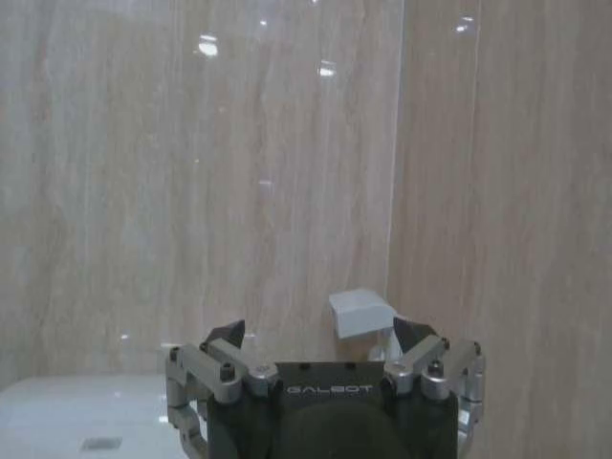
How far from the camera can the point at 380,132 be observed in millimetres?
629

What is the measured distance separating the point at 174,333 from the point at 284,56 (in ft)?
1.445

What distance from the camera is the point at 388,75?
2.092 feet

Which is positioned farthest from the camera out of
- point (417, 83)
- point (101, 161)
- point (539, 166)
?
point (417, 83)

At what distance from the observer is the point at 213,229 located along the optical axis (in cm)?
57.2

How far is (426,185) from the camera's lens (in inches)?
22.67

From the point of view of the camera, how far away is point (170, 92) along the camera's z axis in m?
0.575

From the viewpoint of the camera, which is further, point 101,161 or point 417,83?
point 417,83

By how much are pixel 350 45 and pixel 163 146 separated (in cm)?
39.3

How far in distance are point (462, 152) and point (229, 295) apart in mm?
431

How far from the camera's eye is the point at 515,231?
0.370m

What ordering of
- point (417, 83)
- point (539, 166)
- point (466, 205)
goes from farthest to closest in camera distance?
1. point (417, 83)
2. point (466, 205)
3. point (539, 166)

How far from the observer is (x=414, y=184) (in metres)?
0.625

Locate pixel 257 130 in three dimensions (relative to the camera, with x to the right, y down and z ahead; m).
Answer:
(-0.100, -0.151, 0.594)

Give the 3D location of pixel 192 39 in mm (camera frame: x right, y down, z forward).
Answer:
(-223, -279, 586)

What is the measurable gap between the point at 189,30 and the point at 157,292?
1.218 feet

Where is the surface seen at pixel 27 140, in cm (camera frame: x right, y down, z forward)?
(-48.9, -12.4, 53.3)

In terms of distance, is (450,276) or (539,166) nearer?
(539,166)

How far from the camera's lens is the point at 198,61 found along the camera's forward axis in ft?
1.921

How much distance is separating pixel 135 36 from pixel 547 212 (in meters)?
0.675

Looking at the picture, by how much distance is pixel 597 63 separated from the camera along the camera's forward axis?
290mm

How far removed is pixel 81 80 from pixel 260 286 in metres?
0.423
